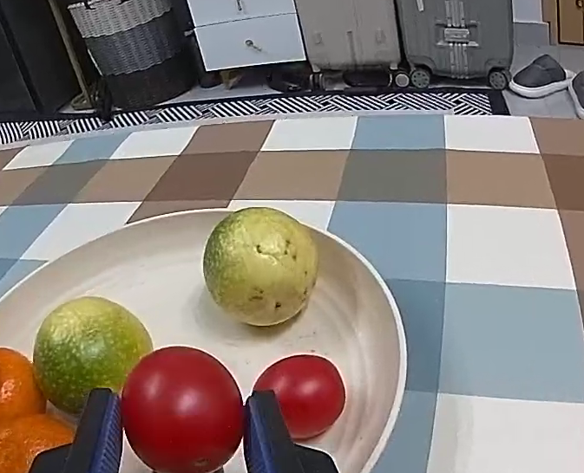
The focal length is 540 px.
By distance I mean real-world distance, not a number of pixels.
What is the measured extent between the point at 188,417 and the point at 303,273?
4.15 inches

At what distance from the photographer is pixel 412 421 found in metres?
0.187

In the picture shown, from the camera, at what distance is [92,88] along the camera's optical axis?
1.987 meters

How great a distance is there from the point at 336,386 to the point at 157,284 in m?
0.126

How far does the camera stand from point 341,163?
0.348 metres

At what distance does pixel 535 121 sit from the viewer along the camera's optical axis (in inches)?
14.20

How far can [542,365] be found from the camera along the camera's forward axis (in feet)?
0.646

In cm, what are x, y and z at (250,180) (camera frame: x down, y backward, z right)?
(-3.7, -34.7, -2.7)

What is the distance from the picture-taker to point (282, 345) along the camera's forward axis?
0.729ft

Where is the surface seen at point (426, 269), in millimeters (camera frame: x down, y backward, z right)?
(15, -254, 66)

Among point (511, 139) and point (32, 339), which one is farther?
point (511, 139)

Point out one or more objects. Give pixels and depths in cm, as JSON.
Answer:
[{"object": "red tomato", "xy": [182, 411], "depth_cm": 11.3}]

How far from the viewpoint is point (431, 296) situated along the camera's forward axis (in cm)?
23.9

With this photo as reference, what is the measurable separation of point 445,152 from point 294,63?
144.6cm

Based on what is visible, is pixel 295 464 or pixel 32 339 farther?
pixel 32 339

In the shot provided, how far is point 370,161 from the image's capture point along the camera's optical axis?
0.343 meters

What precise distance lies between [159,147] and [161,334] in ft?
0.715

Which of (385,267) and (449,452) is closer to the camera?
(449,452)
